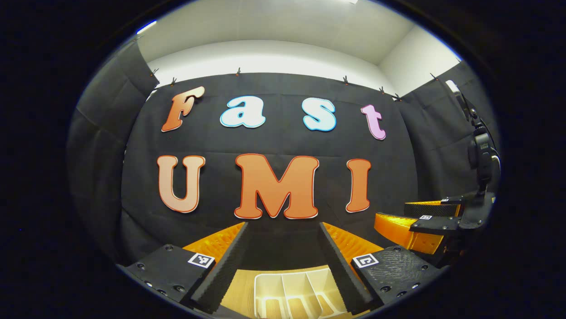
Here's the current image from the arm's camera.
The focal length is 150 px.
- I'd like the distance from the camera to the spot at pixel (305, 245).
- 0.545 m
- Now find how far the spot at pixel (272, 215) is from the spot at pixel (223, 149).
- 0.384 m
- What depth would a depth sensor at the camera report for the spot at pixel (279, 138)?
- 0.663 m
- Find the distance between the spot at pixel (223, 149) and the camera.
- 0.610 m
- depth of the spot at pixel (273, 64)
- 0.897 m
